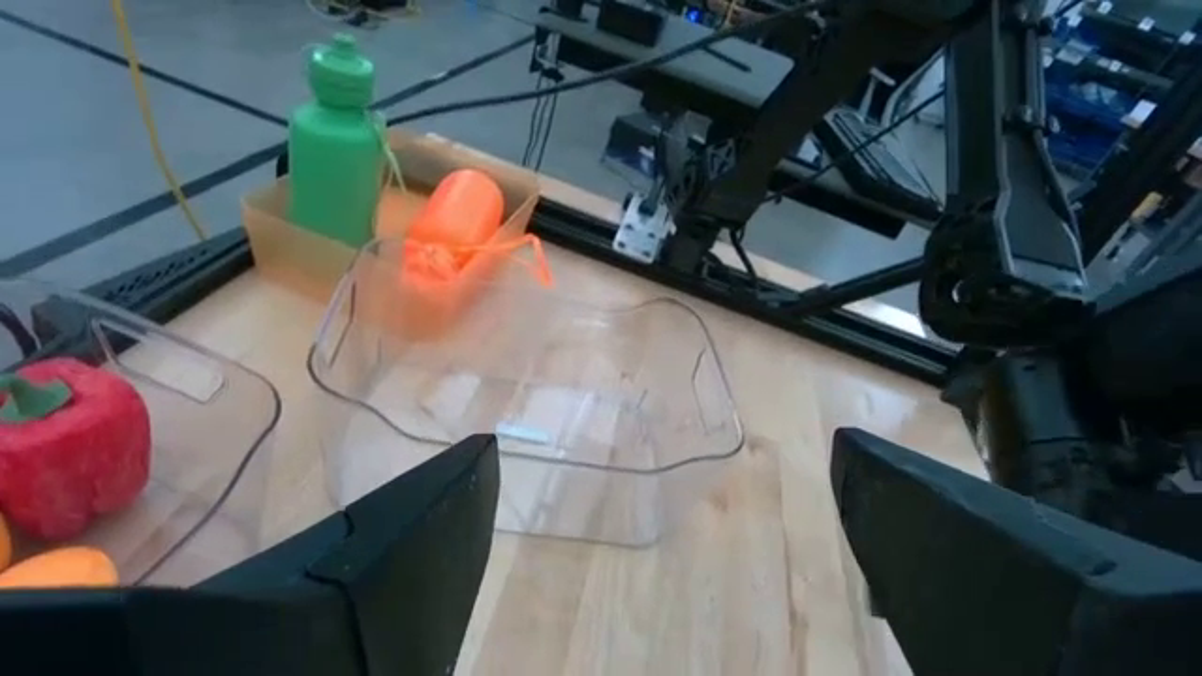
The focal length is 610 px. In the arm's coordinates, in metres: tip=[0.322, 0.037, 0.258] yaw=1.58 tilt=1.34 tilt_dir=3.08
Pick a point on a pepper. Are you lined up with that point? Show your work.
Pepper: pixel (72, 410)
Spot straight below the gripper: below the picture
Gap right in the picture: about -0.217 m
Gap up in the picture: about 0.134 m
Picture right, in the arm's axes = (cos(yaw), sin(yaw)) = (cos(1.58), sin(1.58)) = (-0.009, 1.000)
Picture up, in the arm's axes = (-sin(yaw), cos(yaw)) = (-1.000, -0.009)
Move = gap right * picture right + gap up * picture up = -0.217 * (-0.009, 1.000) + 0.134 * (-1.000, -0.009) = (-0.132, -0.218) m
Goal = tip + move = (0.322, 0.037) + (-0.132, -0.218) = (0.190, -0.181) m
Length of the move = sqrt((-0.132)^2 + (-0.218)^2) = 0.255 m
Lined up (within 0.02 m)? 0.255 >= 0.02, so no
